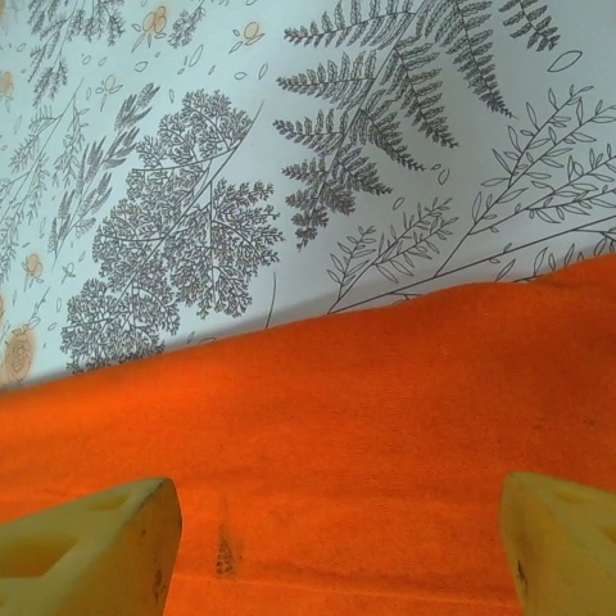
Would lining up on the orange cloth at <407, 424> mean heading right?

Yes.

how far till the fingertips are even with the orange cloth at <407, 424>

About 2.2 inches along the axis.

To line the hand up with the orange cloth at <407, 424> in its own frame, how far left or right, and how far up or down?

The gripper should go 0.9 inches right and 1.1 inches down.

